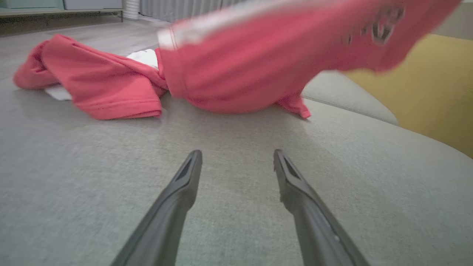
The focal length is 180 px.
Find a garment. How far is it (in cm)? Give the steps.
Location: (115, 86)
Endpoints: (82, 110), (102, 51)
Size in the image = √((102 − 82)² + (110 − 51)²) = 62 px
True size ≈ 6.7 cm
Depth = focal length × true size ÷ size in the image = 180 × 6.7 ÷ 62 = 19.5 cm
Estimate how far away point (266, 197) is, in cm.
17.5
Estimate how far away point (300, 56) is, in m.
0.176
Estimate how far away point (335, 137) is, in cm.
29.0
